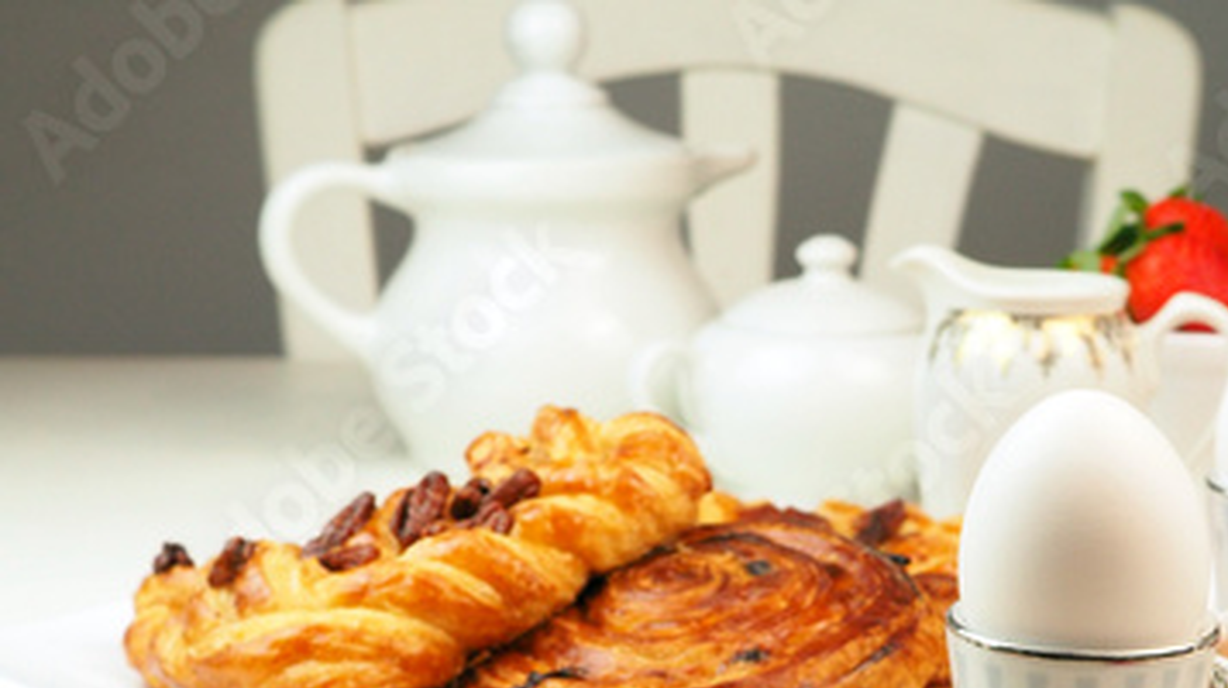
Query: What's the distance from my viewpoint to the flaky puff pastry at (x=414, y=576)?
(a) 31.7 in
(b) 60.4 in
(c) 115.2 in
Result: a
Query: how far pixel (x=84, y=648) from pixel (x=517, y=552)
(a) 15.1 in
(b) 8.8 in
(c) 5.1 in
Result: c
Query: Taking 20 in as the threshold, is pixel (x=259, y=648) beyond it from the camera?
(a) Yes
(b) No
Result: a
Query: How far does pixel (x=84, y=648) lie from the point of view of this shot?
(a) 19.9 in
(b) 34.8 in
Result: b
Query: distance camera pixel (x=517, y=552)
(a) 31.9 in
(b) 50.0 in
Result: a
